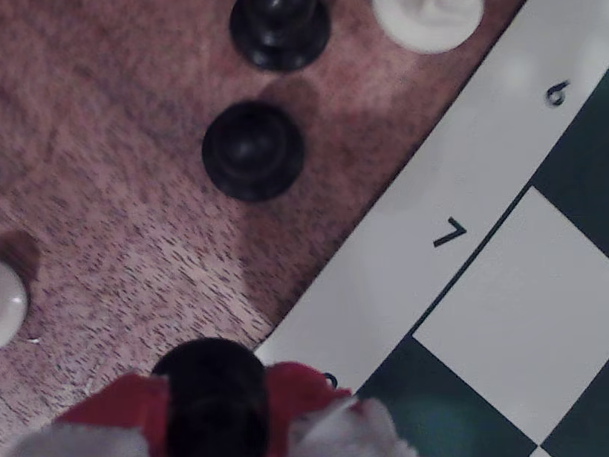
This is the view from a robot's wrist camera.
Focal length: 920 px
* **depth of the spot at pixel x=296, y=298:** 16.9 cm
* **the spot at pixel x=205, y=95 range from camera:** 16.9 cm
* **sensor-to-spot at pixel x=296, y=270 distance:** 16.9 cm
* **camera-to-spot at pixel x=390, y=295 distance:** 16.9 cm
* **the spot at pixel x=423, y=272 depth value:** 16.9 cm
* **the spot at pixel x=80, y=143 distance to camera:** 16.8 cm
* **the spot at pixel x=484, y=286 z distance from camera:** 17.0 cm
* **distance the spot at pixel x=484, y=286 to the spot at pixel x=80, y=143:** 8.1 cm
